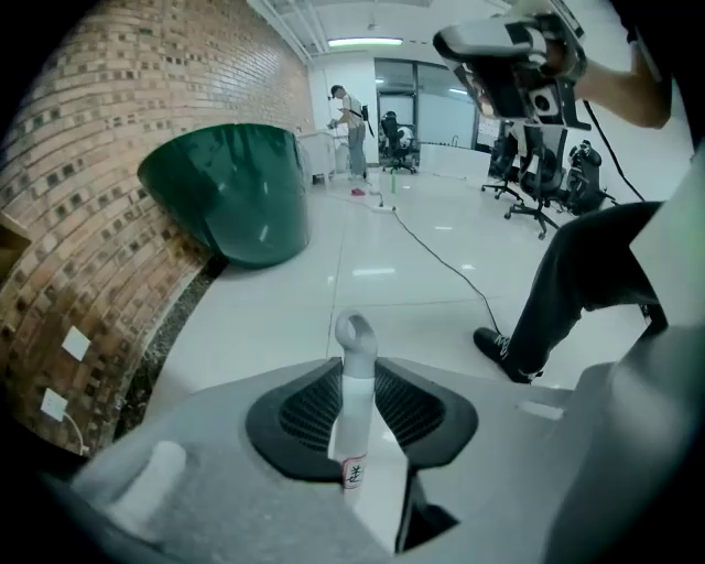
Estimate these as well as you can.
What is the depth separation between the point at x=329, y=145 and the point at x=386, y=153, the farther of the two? 546 mm
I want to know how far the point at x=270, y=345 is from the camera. 548 mm
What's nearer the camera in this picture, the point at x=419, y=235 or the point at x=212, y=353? The point at x=212, y=353
